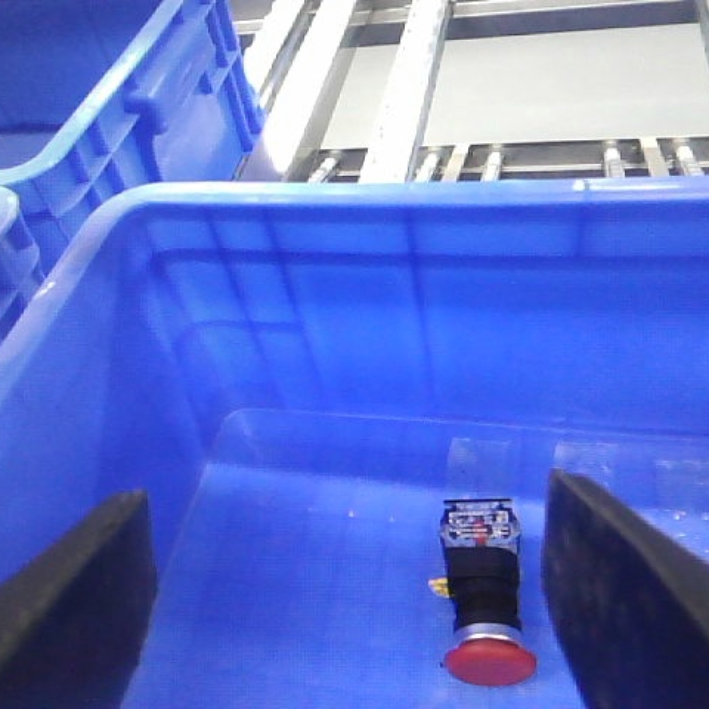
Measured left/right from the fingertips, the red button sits 60 mm to the right.
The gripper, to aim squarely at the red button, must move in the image down.
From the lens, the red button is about 296 mm away.
